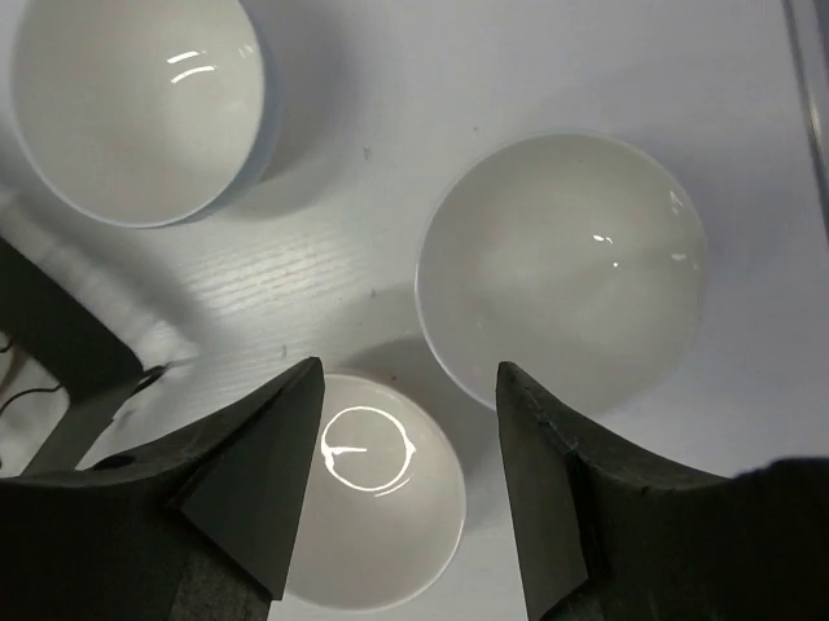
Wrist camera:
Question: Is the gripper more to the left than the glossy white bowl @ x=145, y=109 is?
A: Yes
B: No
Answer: B

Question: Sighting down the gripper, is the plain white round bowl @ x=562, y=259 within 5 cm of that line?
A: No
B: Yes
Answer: A

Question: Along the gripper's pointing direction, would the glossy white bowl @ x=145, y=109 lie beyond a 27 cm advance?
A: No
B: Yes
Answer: A

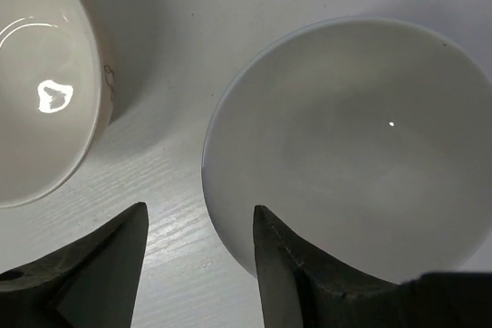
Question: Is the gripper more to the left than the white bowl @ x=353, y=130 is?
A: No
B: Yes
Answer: B

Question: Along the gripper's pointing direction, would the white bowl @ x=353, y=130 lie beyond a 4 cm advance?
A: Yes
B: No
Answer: A

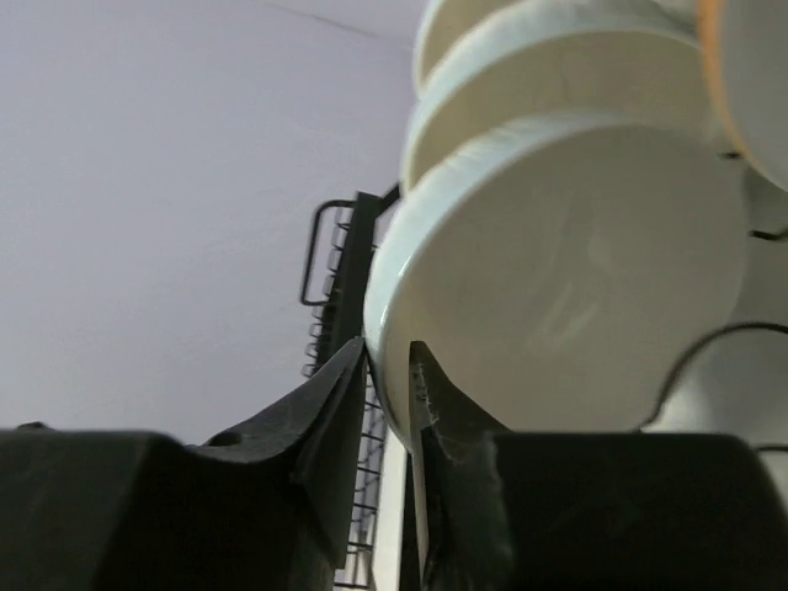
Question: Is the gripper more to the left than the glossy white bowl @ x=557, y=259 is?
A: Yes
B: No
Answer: A

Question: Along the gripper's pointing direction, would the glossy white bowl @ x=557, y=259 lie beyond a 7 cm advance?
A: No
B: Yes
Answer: A

